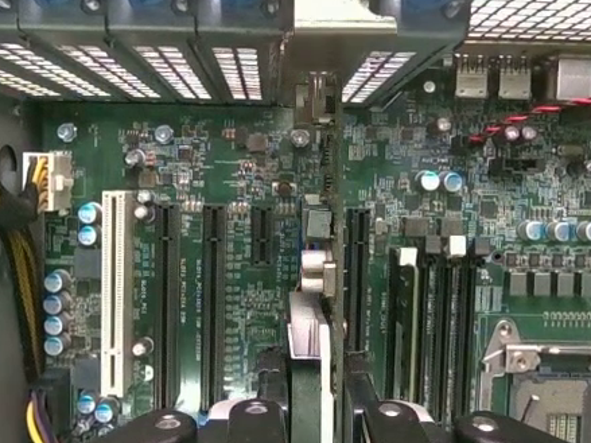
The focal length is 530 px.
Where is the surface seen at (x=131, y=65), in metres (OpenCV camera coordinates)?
(-0.048, -0.045, 0.151)

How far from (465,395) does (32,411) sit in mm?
178

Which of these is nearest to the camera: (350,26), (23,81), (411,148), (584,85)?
(350,26)

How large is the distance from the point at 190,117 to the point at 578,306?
0.19 m

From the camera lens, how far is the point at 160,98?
0.21 metres

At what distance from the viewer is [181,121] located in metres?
0.23

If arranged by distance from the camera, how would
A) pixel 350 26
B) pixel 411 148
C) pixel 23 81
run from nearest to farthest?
pixel 350 26
pixel 23 81
pixel 411 148

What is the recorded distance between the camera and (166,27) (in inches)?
4.67

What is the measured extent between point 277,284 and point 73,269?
0.09 meters

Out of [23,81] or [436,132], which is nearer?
[23,81]

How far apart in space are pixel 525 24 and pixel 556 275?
0.11m

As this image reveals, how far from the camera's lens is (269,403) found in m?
0.11

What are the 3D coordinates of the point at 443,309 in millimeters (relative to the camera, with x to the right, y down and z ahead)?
(64, 38, 231)

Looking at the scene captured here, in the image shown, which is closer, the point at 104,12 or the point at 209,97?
the point at 104,12

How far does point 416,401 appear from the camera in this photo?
0.767ft

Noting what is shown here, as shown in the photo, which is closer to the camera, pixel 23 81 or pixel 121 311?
pixel 23 81

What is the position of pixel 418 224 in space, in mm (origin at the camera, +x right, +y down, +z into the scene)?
(52, 1, 227)

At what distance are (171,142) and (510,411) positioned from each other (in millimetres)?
189

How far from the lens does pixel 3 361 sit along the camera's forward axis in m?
0.21

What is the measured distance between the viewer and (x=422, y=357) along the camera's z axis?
233 mm

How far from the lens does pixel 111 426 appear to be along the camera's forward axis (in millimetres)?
231

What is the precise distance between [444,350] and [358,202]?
74 mm

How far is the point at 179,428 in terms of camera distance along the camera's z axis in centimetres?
9.8
